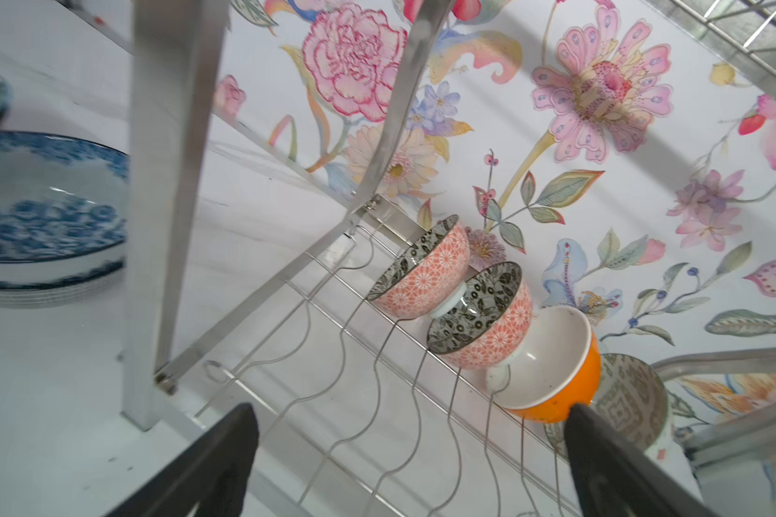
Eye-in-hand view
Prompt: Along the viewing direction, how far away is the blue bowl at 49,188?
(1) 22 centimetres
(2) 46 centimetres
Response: 1

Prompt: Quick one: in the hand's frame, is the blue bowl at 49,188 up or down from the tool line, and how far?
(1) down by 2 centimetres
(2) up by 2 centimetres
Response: 2

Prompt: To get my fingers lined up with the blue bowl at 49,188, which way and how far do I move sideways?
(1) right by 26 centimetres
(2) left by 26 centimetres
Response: 2

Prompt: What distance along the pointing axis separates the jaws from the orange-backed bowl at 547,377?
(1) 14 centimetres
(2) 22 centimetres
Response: 1

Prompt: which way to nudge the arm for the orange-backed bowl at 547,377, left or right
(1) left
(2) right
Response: 2

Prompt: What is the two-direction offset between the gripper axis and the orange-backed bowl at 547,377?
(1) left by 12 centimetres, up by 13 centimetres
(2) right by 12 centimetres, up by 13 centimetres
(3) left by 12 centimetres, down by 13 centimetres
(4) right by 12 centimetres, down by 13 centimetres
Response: 4

